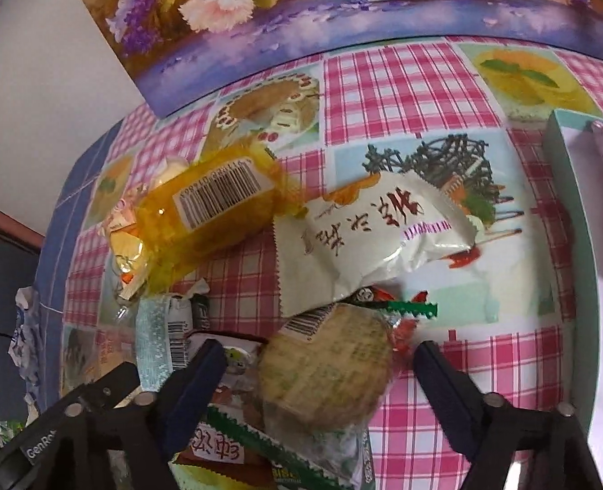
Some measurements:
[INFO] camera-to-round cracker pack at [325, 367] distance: 3.4 inches
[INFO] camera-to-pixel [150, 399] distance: 2.6 inches
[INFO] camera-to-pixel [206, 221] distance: 5.4 inches
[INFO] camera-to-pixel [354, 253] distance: 4.5 inches
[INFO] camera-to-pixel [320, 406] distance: 3.1 inches
